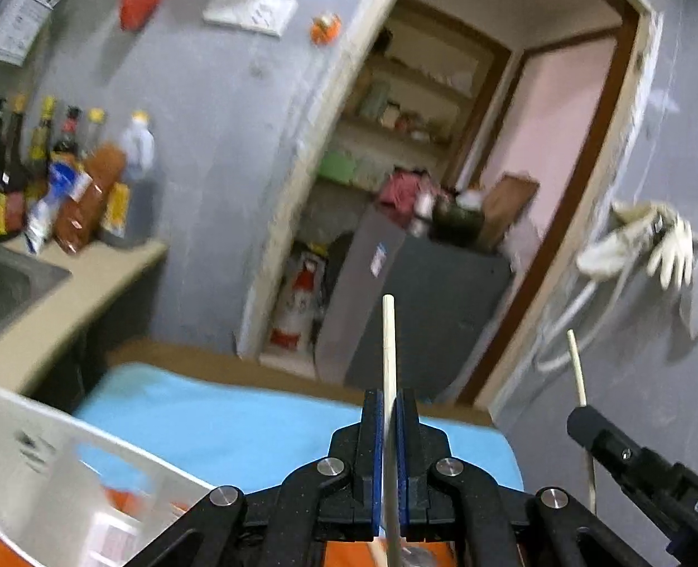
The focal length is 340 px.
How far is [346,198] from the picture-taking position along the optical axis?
6.242 feet

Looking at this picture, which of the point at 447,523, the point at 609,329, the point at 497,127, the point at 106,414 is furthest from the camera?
the point at 497,127

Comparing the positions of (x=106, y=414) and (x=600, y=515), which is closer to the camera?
(x=106, y=414)

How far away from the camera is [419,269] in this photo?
112.0 centimetres

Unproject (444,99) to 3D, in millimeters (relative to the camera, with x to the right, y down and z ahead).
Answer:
(549, -1140, 1827)

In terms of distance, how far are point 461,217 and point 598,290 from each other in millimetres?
607

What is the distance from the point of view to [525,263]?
98.0 cm

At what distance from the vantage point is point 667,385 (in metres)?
0.483

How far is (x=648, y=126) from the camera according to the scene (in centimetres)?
61.5

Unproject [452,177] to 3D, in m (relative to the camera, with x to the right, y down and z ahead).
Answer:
(0.581, -0.616, 1.841)

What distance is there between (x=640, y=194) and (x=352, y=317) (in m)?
1.101

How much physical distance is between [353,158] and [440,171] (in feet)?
1.736

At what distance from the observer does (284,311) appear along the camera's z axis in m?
1.731

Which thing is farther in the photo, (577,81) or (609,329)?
(577,81)

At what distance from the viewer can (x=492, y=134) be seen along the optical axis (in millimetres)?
1675

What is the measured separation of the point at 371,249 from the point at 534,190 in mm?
712

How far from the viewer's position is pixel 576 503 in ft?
0.169
